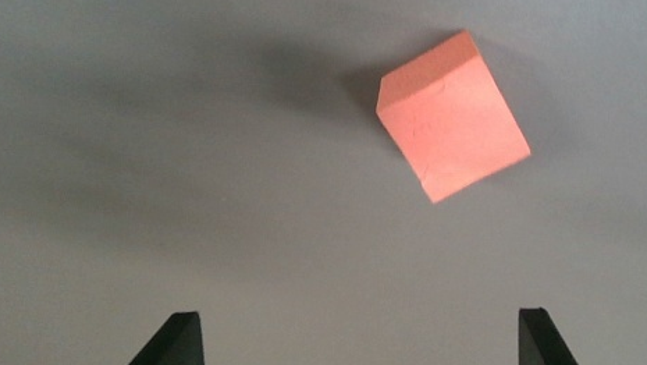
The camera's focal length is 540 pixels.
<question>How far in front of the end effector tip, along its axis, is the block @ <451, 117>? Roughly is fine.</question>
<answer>The block @ <451, 117>: 5 inches.</answer>
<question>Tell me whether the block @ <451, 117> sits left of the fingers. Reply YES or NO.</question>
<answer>NO</answer>
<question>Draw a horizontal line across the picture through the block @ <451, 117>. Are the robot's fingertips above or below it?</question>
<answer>The robot's fingertips appear below the block @ <451, 117> in the picture.</answer>
